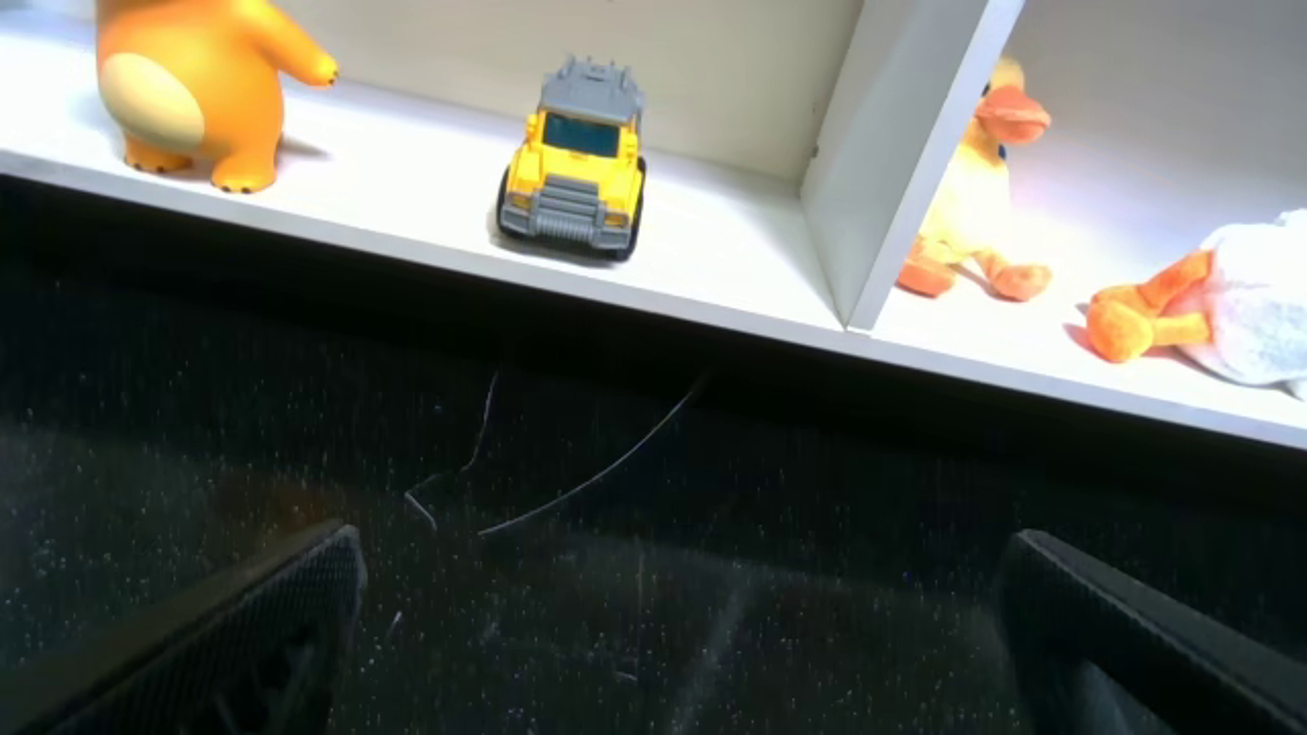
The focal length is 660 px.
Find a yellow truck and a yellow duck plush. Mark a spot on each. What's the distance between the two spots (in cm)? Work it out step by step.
Yellow truck: pixel (574, 176), depth ≈ 27.4 cm
Yellow duck plush: pixel (969, 217), depth ≈ 34.8 cm
Offset in the image plane ≈ 20.1 cm
Depth offset = 34.8 − 27.4 = 7.4 cm
Distance = √(offset in the image plane² + depth offset²) = √(20.1² + 7.4²) = 21.4 cm
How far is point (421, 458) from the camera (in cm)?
30.7
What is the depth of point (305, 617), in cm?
8.5
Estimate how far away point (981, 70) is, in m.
0.239
